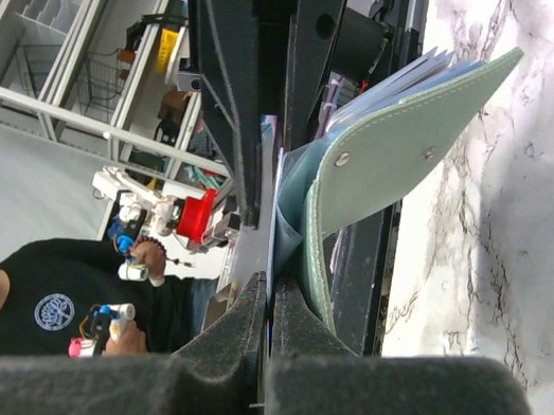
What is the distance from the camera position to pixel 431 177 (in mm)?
301

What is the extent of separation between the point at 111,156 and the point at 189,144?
1.581 feet

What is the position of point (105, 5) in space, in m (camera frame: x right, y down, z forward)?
(-0.908, -1.067, 2.265)

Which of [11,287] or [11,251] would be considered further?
[11,251]

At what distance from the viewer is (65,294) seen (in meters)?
1.029

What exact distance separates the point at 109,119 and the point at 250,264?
1.921 metres

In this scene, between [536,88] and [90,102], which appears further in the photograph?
[90,102]

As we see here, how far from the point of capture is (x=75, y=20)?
6.818 ft

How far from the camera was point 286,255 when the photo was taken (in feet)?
0.423

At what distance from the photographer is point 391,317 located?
0.961 feet

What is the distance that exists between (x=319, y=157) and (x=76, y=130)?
248.1cm

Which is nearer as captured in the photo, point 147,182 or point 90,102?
point 90,102

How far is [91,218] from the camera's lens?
2352mm

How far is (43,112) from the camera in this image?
6.468 ft

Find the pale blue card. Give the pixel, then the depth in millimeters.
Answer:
(288, 224), 131 millimeters

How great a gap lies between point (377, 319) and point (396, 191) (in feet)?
0.551

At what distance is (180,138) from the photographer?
212.3 centimetres

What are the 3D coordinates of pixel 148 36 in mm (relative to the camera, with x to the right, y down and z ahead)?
(-654, -873, 2178)
